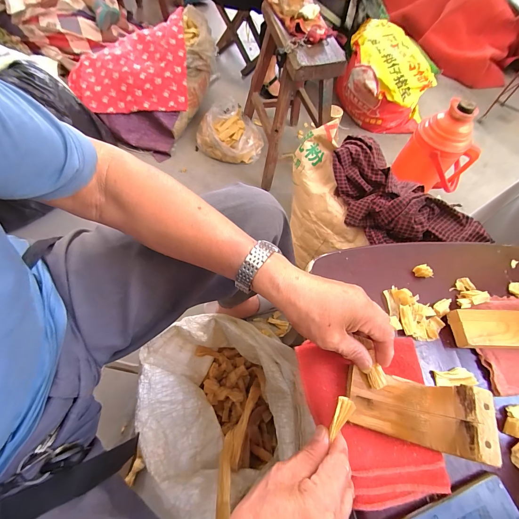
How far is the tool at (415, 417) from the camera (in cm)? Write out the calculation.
Edge pixels: (347, 389), (498, 431)
Physical size across the view ≈ 15.5 cm
Apparent size = sqrt((498 - 347)^2 + (431 - 389)^2) = 157 px
Focal length ≈ 270 px
Distance = focal length * physical size / apparent size = 270 * 15.5 / 157 = 26.7 cm
